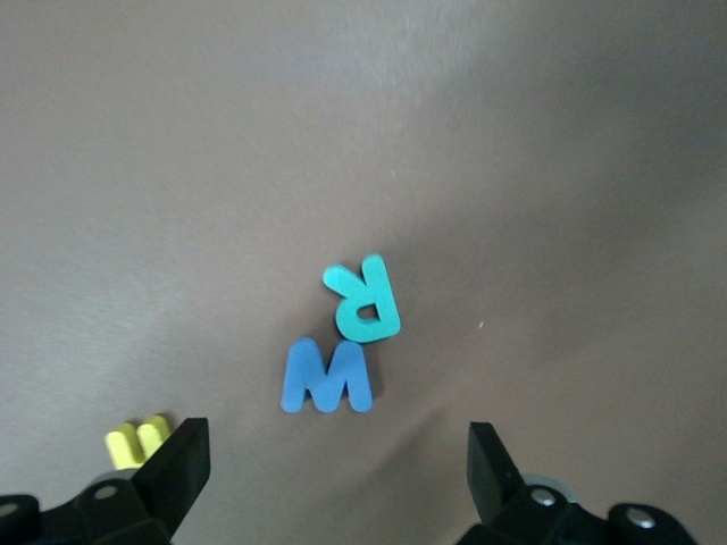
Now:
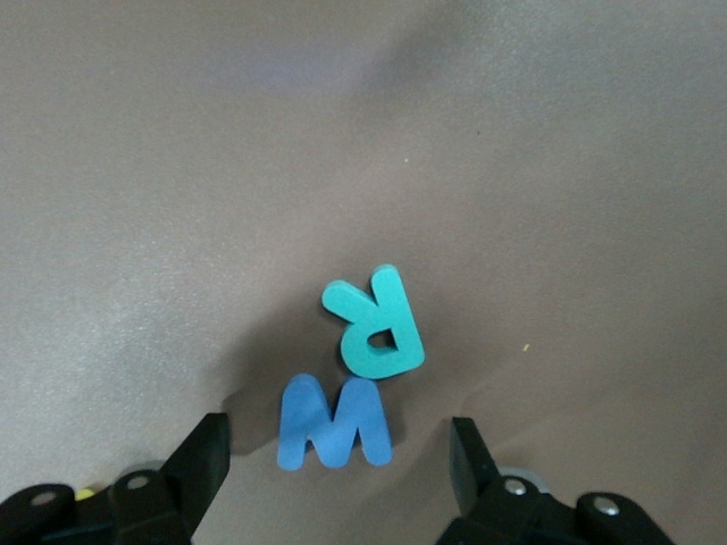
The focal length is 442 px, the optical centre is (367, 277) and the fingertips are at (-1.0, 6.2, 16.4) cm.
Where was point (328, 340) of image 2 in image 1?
[326, 310]
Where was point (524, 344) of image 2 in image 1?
[480, 322]
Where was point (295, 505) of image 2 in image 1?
[293, 443]
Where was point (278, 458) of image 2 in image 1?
[282, 402]
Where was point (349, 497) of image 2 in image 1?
[336, 438]
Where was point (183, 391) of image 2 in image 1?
[209, 346]
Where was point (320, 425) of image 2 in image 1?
[317, 377]
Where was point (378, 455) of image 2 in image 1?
[361, 404]
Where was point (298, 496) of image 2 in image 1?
[296, 436]
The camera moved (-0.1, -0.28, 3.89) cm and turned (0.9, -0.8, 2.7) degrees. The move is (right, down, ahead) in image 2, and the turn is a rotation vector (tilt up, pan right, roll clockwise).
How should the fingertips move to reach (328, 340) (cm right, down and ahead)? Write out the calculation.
In image 1: (326, 310)
Lens distortion: small
Corrected for the turn = (326, 310) rotated by (-0.9, 0.8, -2.7) degrees = (334, 319)
Parallax in y = 319 - 340 = -21 px
Pixels from centre = 319 - 277 = 42 px
Depth = (focal length * move down - pixels from centre * move ahead) / parallax = (442 * (-0.28) - 42 * 3.89) / (-21) = (-123.76 - 163.38) / (-21) = -287.14 / (-21) = 13.7 cm
Right of the camera = (x - centre x) * depth / focal length = (328 - 367) * 13.7 / 442 = -1.2 cm
Down from the camera = (y - centre y) * depth / focal length = (340 - 277) * 13.7 / 442 = 2.0 cm
Offset = (right, down, depth) - fingertips = (-1.2, 2.0, 13.7) - (-1.0, 6.2, 16.4) = (-0.2, -4.2, -2.7) cm
Between the fingers? no
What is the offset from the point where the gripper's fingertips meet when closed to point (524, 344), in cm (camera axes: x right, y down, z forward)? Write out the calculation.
In image 1: (480, 322)
Lens distortion: small
Corrected for the turn = (480, 322) rotated by (-0.9, 0.8, -2.7) degrees = (489, 324)
Parallax in x = 489 - 524 = -35 px
Pixels from centre = 489 - 367 = 122 px
Depth = (focal length * move right - pixels from centre * move ahead) / parallax = (442 * (-0.1) - 122 * 3.89) / (-35) = (-44.2 - 474.58) / (-35) = -518.78 / (-35) = 14.8 cm
Right of the camera = (x - centre x) * depth / focal length = (524 - 367) * 14.8 / 442 = 5.3 cm
Down from the camera = (y - centre y) * depth / focal length = (344 - 277) * 14.8 / 442 = 2.2 cm
Offset = (right, down, depth) - fingertips = (5.3, 2.2, 14.8) - (-1.0, 6.2, 16.4) = (6.3, -4.0, -1.6) cm
Between the fingers? no
